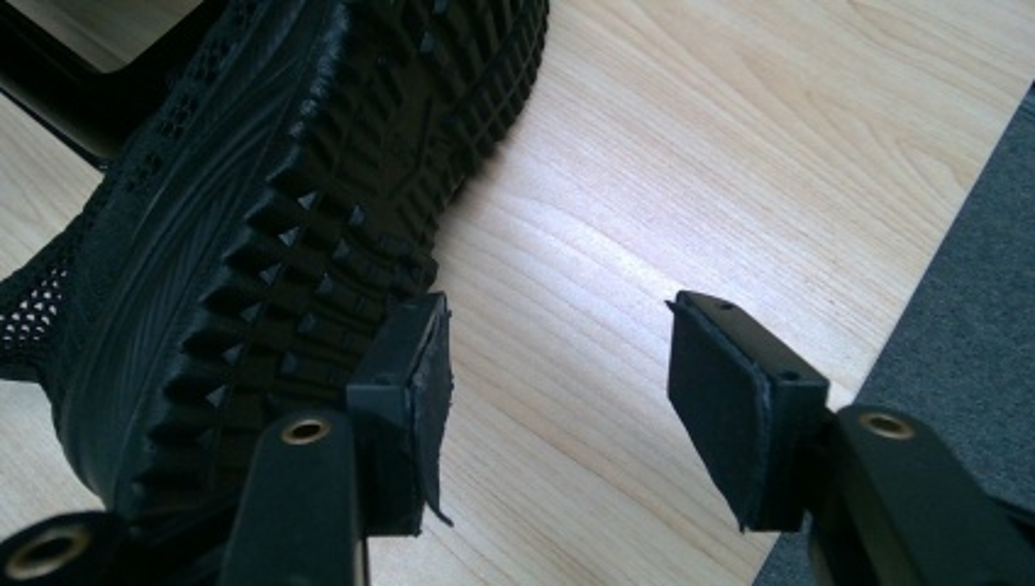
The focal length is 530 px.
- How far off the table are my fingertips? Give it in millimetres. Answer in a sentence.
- The tips are 78 mm up.
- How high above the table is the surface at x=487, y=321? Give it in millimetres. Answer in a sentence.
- It's 0 mm up.
